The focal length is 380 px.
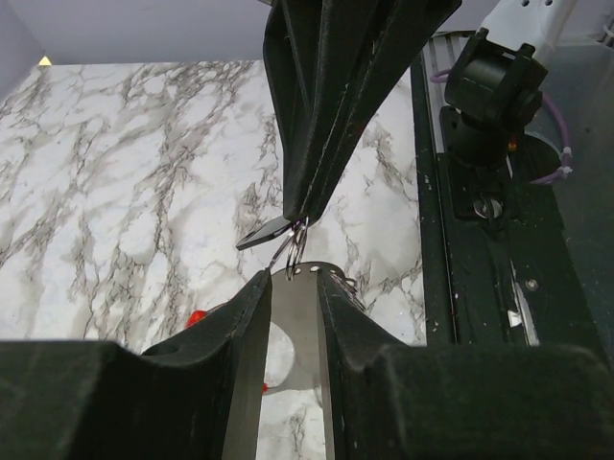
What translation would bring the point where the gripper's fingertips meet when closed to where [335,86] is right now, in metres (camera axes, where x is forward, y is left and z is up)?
(-0.033, -0.014, 0.065)

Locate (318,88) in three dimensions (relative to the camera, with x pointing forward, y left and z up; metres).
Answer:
(0.116, -0.003, 0.045)

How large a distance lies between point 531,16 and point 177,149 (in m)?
0.448

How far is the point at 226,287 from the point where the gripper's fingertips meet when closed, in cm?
26.8

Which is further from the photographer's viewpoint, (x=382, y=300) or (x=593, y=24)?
(x=593, y=24)

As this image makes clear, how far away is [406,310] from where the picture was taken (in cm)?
37.0

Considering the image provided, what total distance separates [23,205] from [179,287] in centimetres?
28.1

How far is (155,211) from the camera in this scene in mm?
474

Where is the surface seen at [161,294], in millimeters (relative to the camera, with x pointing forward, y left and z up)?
(403, 159, -65)

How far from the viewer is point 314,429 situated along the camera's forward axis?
0.314 m

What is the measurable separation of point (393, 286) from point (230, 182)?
0.817 ft

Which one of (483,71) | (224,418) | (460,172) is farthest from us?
(460,172)

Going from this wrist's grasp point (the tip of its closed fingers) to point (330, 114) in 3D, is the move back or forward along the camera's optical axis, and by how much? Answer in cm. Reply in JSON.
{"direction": "back", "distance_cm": 2.9}

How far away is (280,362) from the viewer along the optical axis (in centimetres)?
34.4

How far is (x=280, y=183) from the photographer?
48.4cm

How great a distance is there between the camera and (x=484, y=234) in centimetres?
41.3

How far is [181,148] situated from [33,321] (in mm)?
284

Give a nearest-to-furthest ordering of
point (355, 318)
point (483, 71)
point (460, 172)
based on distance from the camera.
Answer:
point (355, 318), point (483, 71), point (460, 172)

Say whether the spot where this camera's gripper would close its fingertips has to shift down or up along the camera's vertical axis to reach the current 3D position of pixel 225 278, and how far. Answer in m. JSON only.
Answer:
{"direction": "down", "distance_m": 0.029}

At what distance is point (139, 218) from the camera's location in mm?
470

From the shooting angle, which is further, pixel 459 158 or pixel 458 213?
pixel 459 158

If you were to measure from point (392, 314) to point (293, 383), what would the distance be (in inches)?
4.56

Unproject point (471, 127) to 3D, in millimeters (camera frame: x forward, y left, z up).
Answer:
(424, -184, 121)

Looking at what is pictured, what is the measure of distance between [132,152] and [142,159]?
0.025m

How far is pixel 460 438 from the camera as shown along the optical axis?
0.029 meters

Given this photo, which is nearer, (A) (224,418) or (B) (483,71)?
(A) (224,418)

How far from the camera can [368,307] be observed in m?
0.375
